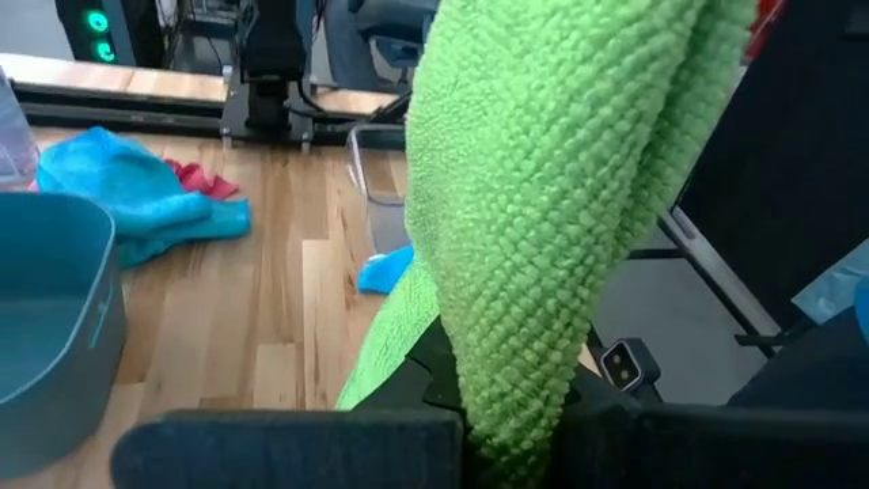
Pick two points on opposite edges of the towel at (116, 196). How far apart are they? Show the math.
True size ~ 17.2 cm
Endpoints: (41, 156), (194, 238)
Size in the image = sqrt((194 - 41)**2 + (238 - 156)**2) = 174 px
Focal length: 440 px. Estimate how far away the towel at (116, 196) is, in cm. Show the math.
Depth = focal length * true size / size in the image = 440 * 17.2 / 174 = 43.5 cm
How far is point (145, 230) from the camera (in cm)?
43.8
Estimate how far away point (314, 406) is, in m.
0.40
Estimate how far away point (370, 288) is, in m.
0.50
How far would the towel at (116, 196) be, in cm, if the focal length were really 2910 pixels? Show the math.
Depth = focal length * true size / size in the image = 2910 * 17.2 / 174 = 287.7 cm
